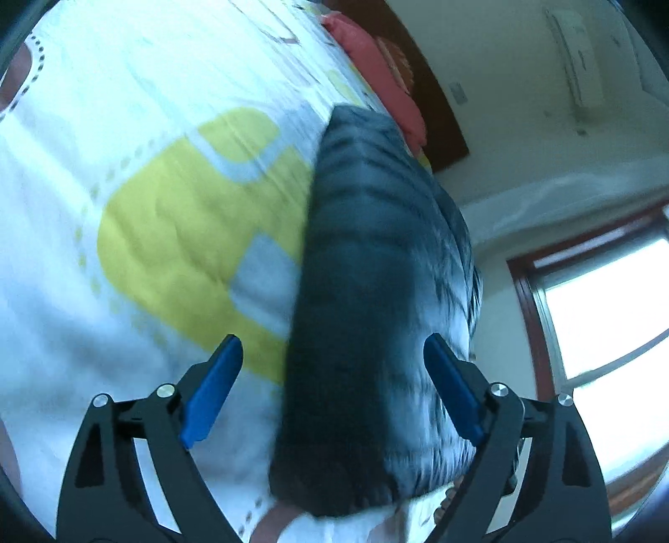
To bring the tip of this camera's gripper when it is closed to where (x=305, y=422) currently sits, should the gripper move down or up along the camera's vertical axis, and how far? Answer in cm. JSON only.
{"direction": "down", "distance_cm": 4.0}

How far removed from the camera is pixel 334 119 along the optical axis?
280 millimetres

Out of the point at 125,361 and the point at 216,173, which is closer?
the point at 125,361

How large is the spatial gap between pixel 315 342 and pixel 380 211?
10.3 centimetres

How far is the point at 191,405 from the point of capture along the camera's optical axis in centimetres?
6.3

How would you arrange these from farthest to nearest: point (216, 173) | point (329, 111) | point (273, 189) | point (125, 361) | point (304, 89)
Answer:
point (329, 111) → point (304, 89) → point (273, 189) → point (216, 173) → point (125, 361)

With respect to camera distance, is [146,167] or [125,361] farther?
[146,167]

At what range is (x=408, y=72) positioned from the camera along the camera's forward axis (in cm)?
100.5

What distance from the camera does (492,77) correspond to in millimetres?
1146

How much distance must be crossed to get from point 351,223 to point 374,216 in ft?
0.061

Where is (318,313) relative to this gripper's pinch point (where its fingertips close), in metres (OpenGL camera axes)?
(-0.008, 0.012, -0.012)

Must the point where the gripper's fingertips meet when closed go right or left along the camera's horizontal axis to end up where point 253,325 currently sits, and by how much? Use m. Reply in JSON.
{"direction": "left", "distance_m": 0.047}

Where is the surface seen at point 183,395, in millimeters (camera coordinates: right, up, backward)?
(-48, -40, -66)

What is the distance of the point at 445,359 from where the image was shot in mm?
90

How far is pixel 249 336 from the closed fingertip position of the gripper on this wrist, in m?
0.049

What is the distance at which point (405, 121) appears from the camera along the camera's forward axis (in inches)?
42.85

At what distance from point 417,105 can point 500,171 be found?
73.7 cm

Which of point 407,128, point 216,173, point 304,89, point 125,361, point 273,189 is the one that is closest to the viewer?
point 125,361

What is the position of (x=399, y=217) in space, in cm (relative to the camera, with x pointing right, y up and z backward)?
(4.8, 4.1, -18.4)

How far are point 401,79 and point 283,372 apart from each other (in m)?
1.396

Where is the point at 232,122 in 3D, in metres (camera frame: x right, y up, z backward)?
(-0.080, 0.119, -0.169)

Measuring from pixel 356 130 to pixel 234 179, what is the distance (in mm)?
153

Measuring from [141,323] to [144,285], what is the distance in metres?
0.018

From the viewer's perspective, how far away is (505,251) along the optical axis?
40.21 inches

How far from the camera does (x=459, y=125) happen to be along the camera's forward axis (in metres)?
1.506

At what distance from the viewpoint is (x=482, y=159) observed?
157.2 centimetres

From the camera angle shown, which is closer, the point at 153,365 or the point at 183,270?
the point at 153,365
